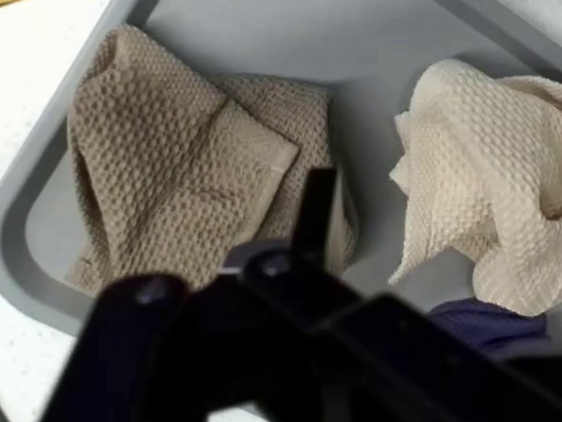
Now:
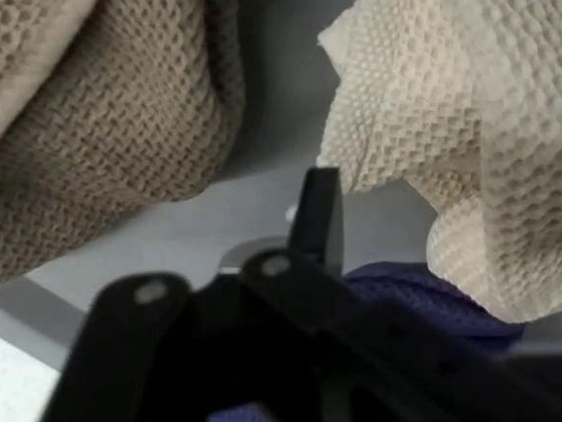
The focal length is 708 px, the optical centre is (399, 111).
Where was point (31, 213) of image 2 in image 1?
hidden
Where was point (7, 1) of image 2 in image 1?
[231, 194]
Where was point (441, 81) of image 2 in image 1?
[463, 186]
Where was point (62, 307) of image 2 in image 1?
hidden
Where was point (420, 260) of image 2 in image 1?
[471, 294]
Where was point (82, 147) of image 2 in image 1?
hidden
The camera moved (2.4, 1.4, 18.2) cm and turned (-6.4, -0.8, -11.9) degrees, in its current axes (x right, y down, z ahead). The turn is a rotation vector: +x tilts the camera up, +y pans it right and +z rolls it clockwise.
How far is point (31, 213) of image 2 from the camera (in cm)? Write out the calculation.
In image 1: hidden, so can't triangulate
Estimated depth ≈ 24.4 cm
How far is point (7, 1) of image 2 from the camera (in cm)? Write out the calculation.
In image 1: (231, 194)
Lens distortion: small
Corrected for the turn = (231, 194) rotated by (6.4, 0.8, 11.9) degrees = (237, 80)
Parallax in x = 237 − 7 = 230 px
Pixels from centre = 237 − 399 = -162 px
Depth = (focal length × move right − pixels from centre × move ahead) ÷ parallax = (708 × 2.4 − (-162) × 18.2) ÷ 230 = (1699.2 − (-2948.4)) ÷ 230 = 4647.6 ÷ 230 = 20.2 cm
